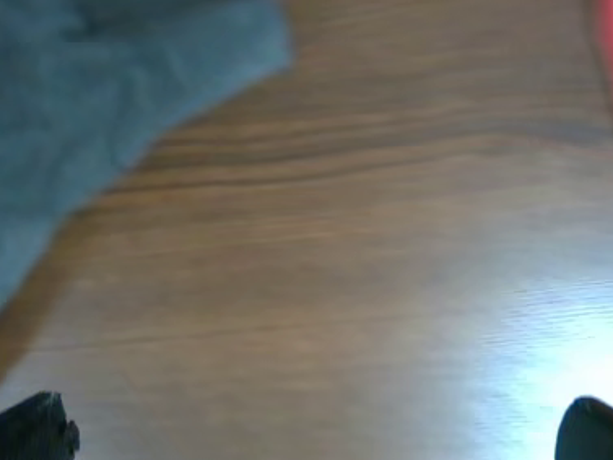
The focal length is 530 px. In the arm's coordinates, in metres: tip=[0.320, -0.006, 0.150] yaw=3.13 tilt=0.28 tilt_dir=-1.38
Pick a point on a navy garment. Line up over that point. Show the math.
Navy garment: at (10, 54)
Going straight down, the gripper lands at: (335, 250)
Offset right in the picture: about -0.155 m
Offset up in the picture: about 0.092 m
Picture right, in the arm's axes = (cos(yaw), sin(yaw)) = (cos(3.13), sin(3.13)) = (-1.000, 0.012)
Picture up, in the arm's axes = (-sin(yaw), cos(yaw)) = (-0.012, -1.000)
Move = offset right * picture right + offset up * picture up = -0.155 * (-1.000, 0.012) + 0.092 * (-0.012, -1.000) = (0.154, -0.094) m
Goal = tip + move = (0.320, -0.006) + (0.154, -0.094) = (0.474, -0.100) m
Length of the move = sqrt(0.154^2 + (-0.094)^2) = 0.180 m
Already lined up (within 0.02 m)? 0.180 >= 0.02, so no
